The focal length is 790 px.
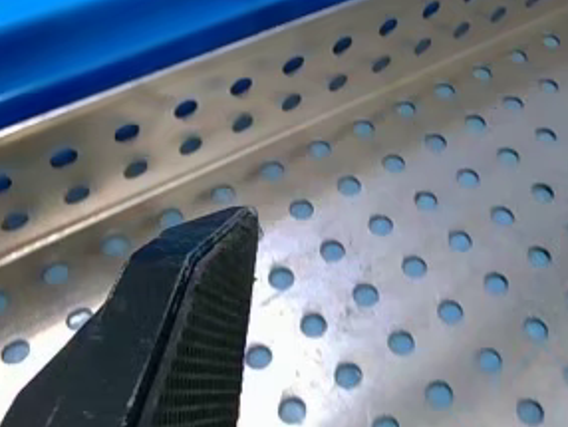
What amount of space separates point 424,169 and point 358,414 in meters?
0.069

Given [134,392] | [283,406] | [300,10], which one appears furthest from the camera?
[300,10]

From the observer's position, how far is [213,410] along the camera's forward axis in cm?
8.3

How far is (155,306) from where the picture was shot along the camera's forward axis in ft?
0.248

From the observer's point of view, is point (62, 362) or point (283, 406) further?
point (283, 406)

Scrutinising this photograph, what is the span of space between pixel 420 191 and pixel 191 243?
12.6cm

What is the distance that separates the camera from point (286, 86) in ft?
0.659

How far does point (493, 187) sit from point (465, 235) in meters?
0.018

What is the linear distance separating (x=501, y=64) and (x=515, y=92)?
1.2 cm

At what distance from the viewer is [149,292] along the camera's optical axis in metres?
0.078

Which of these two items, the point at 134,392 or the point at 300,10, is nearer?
the point at 134,392

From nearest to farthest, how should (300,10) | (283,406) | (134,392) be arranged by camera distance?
(134,392), (283,406), (300,10)

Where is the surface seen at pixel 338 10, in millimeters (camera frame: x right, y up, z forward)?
(14, 49, 189)

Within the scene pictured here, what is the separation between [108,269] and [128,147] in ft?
0.094

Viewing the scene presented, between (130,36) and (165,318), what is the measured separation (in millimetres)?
116

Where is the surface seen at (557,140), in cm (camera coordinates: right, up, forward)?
(7.8, 2.1, 21.5)

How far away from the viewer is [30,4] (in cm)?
15.6

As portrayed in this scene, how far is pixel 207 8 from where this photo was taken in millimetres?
183

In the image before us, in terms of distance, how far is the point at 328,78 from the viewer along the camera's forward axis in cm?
20.7

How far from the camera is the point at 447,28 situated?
21.9 centimetres

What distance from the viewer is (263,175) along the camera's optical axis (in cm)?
20.6

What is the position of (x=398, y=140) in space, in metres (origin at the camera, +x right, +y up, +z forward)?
(0.032, 0.020, 0.214)

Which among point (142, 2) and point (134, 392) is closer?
point (134, 392)
